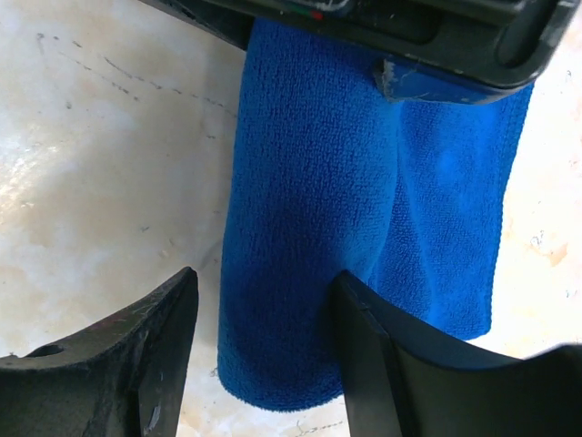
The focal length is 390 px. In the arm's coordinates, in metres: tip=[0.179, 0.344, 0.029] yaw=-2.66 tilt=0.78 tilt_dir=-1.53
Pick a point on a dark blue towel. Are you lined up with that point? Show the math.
Dark blue towel: pixel (370, 177)
Going straight down, the gripper lands at: (265, 275)
Error right in the picture ≈ 0.029 m
Error up in the picture ≈ 0.038 m
Picture right, in the arm's axes = (cos(yaw), sin(yaw)) = (cos(-2.66), sin(-2.66)) = (-0.886, -0.463)
Picture up, in the arm's axes = (-sin(yaw), cos(yaw)) = (0.463, -0.886)
Move = error right × picture right + error up × picture up = 0.029 × (-0.886, -0.463) + 0.038 × (0.463, -0.886) = (-0.008, -0.047) m
Goal = tip + move = (0.179, 0.344) + (-0.008, -0.047) = (0.171, 0.297) m
Length of the move = √((-0.008)² + (-0.047)²) = 0.048 m
Lined up (within 0.02 m)? 0.048 ≥ 0.02, so no
